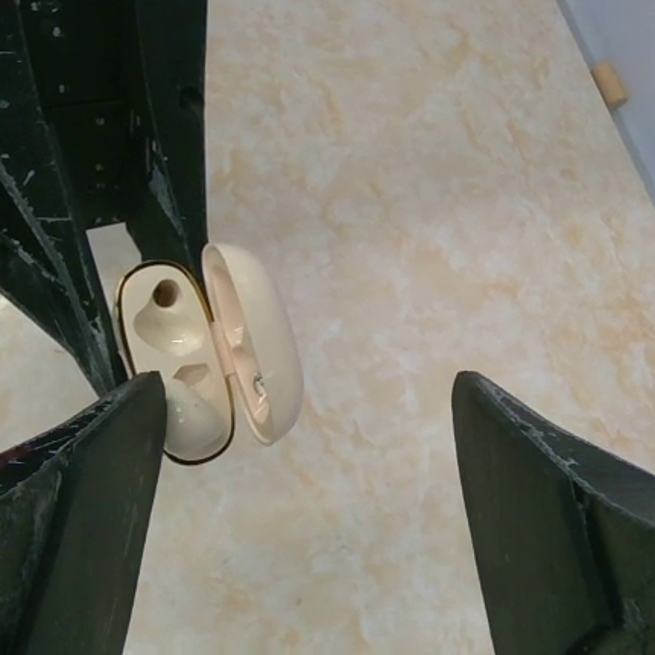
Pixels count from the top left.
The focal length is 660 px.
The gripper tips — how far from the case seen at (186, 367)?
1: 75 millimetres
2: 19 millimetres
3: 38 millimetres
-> 3: 38 millimetres
